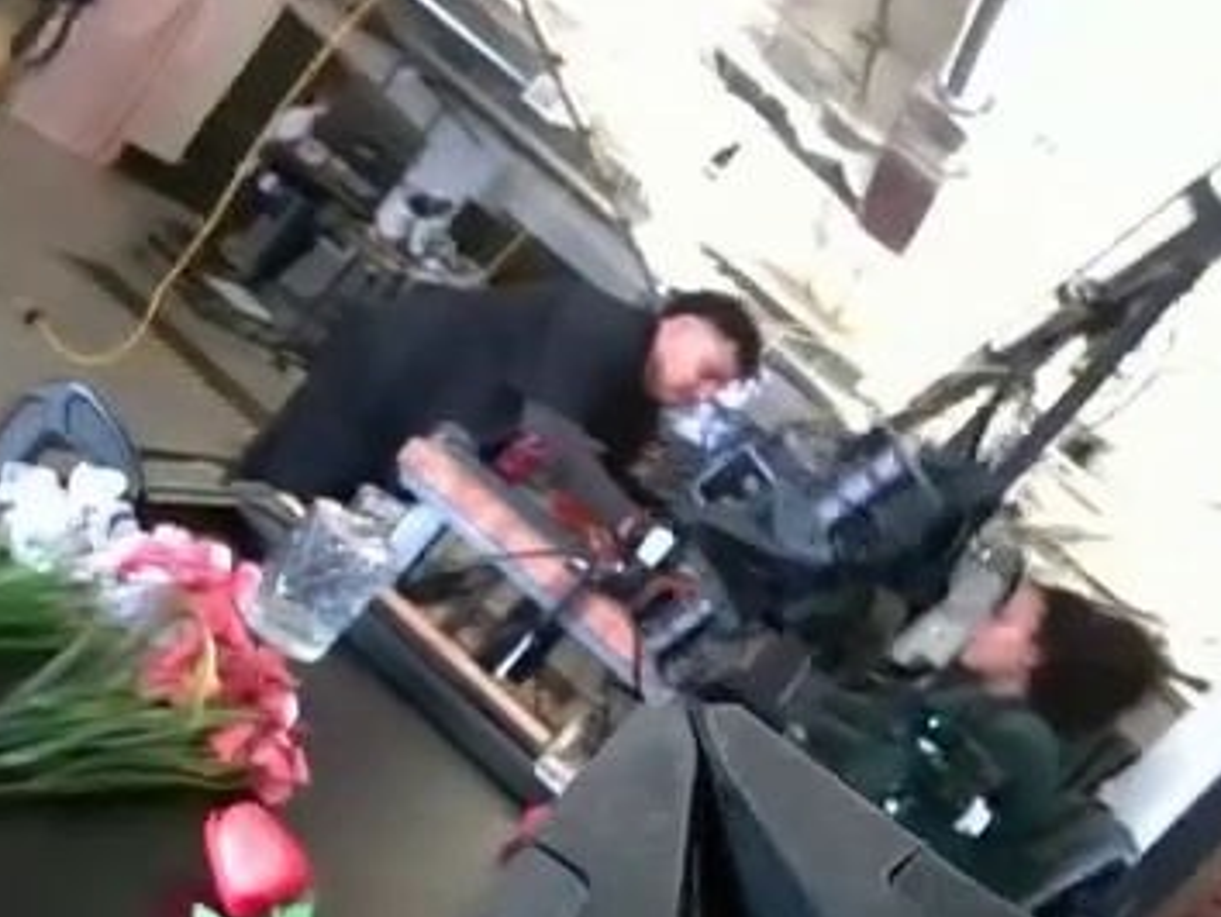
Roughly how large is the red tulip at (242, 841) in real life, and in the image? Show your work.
True size: about 4.3 cm
Endpoints: (226, 808), (274, 903)
Size in pixels = sqrt((274 - 226)^2 + (903 - 808)^2) = 106 px
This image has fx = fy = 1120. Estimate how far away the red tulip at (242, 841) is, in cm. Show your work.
Distance from the camera = focal length * true size / size in pixels = 1120 * 4.3 / 106 = 45.4 cm
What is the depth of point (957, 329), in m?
4.877
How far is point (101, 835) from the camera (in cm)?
41.1
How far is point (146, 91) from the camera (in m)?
5.318
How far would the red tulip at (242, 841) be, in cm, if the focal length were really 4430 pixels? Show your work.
Distance from the camera = focal length * true size / size in pixels = 4430 * 4.3 / 106 = 179.7 cm
